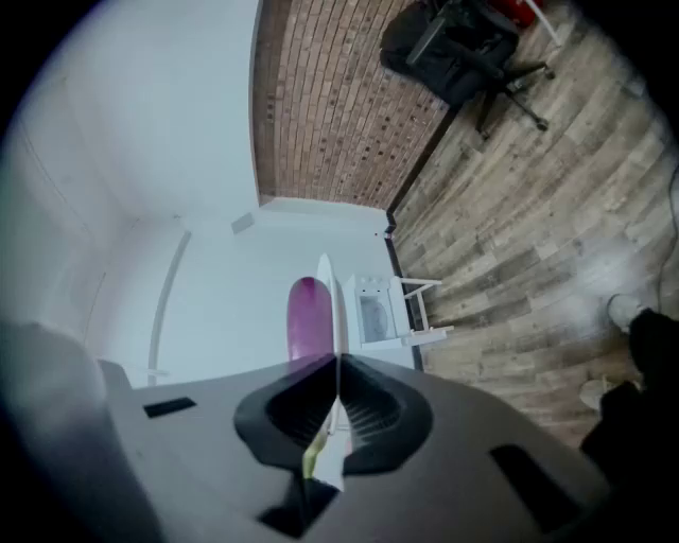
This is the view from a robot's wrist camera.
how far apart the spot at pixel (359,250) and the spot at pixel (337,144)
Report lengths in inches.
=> 36.9 inches.
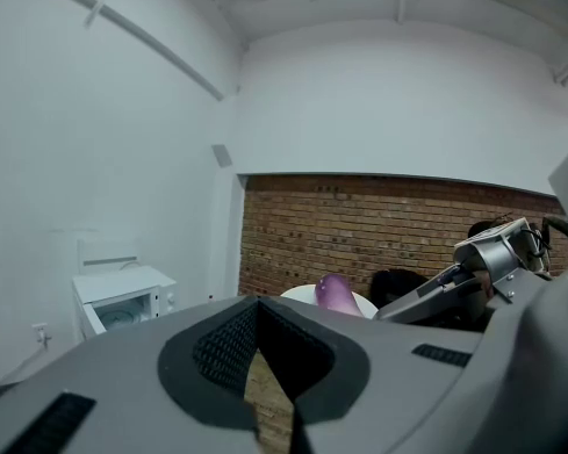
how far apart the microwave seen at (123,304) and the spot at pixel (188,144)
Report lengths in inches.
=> 45.2 inches.
